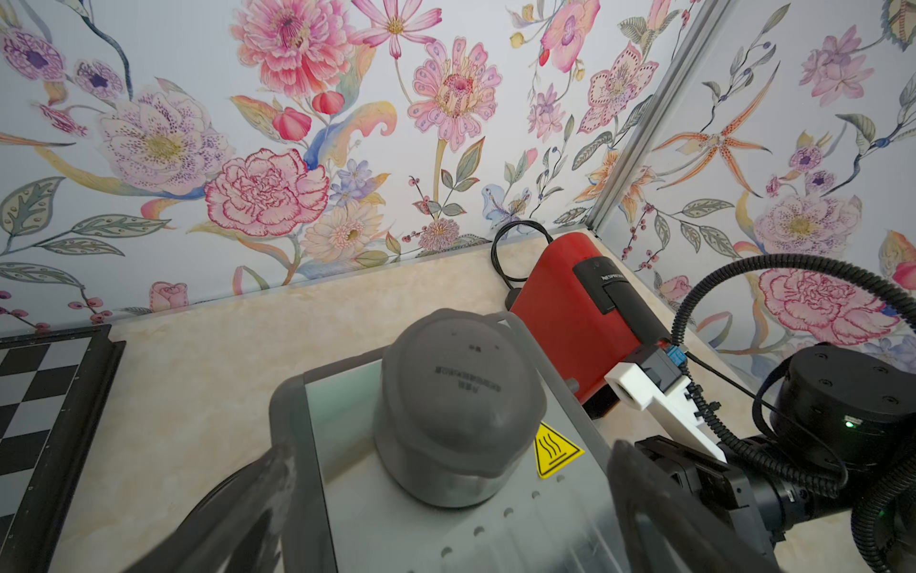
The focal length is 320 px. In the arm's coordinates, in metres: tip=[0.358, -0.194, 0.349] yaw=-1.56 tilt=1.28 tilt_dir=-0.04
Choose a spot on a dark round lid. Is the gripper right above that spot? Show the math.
Dark round lid: at (465, 402)
Going straight down, the gripper lands at: (431, 508)
Offset right in the image ≈ 0.007 m
Offset up in the image ≈ 0.025 m
Image right, in the arm's axes = (cos(yaw), sin(yaw)) = (cos(-1.56), sin(-1.56)) = (0.011, -1.000)
Image up, in the arm's axes = (-sin(yaw), cos(yaw)) = (1.000, 0.011)
Move = offset right * image right + offset up * image up = 0.007 * (0.011, -1.000) + 0.025 * (1.000, 0.011) = (0.025, -0.007) m
Target = tip + move = (0.358, -0.194) + (0.025, -0.007) = (0.383, -0.201) m
Length of the move = sqrt(0.025^2 + (-0.007)^2) = 0.026 m
Lined up (within 0.02 m)? 0.026 >= 0.02, so no
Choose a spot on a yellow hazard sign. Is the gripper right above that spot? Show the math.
Yellow hazard sign: at (555, 450)
Going straight down, the gripper lands at: (431, 508)
Offset right in the image ≈ 0.066 m
Offset up in the image ≈ 0.030 m
Image right, in the arm's axes = (cos(yaw), sin(yaw)) = (cos(-1.56), sin(-1.56)) = (0.011, -1.000)
Image up, in the arm's axes = (-sin(yaw), cos(yaw)) = (1.000, 0.011)
Move = offset right * image right + offset up * image up = 0.066 * (0.011, -1.000) + 0.030 * (1.000, 0.011) = (0.031, -0.066) m
Target = tip + move = (0.358, -0.194) + (0.031, -0.066) = (0.389, -0.260) m
Length of the move = sqrt(0.031^2 + (-0.066)^2) = 0.073 m
Lined up (within 0.02 m)? 0.073 >= 0.02, so no
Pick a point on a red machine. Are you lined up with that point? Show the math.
Red machine: at (589, 321)
Going straight down, the gripper lands at: (431, 508)
Offset right in the image ≈ 0.191 m
Offset up in the image ≈ 0.207 m
Image right, in the arm's axes = (cos(yaw), sin(yaw)) = (cos(-1.56), sin(-1.56)) = (0.011, -1.000)
Image up, in the arm's axes = (-sin(yaw), cos(yaw)) = (1.000, 0.011)
Move = offset right * image right + offset up * image up = 0.191 * (0.011, -1.000) + 0.207 * (1.000, 0.011) = (0.209, -0.189) m
Target = tip + move = (0.358, -0.194) + (0.209, -0.189) = (0.567, -0.383) m
Length of the move = sqrt(0.209^2 + (-0.189)^2) = 0.282 m
Lined up (within 0.02 m)? 0.282 >= 0.02, so no
